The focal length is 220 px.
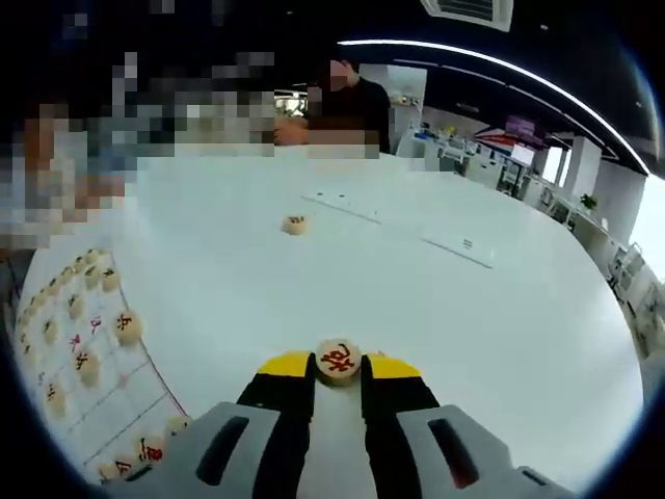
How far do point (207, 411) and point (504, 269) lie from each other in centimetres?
31.7

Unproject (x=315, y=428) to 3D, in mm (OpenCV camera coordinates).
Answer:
(-11, 91, 85)

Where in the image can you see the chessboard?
[123,392]

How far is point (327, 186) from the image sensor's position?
379 millimetres

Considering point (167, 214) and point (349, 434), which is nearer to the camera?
point (349, 434)

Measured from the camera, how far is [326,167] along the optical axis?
49.2cm

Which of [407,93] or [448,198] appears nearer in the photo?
[448,198]

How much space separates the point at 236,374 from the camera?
0.104m

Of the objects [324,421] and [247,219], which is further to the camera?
[247,219]

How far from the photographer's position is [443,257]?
0.224 metres

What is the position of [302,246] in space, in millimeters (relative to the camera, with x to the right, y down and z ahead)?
(-34, -4, 218)

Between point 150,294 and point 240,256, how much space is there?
98mm

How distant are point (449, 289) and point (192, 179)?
20.54 inches

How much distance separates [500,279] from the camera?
0.199 metres

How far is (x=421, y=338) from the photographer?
13.8cm

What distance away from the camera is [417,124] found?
3.117m

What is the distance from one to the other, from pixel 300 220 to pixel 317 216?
1.61 inches

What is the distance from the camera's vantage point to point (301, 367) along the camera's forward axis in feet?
0.272
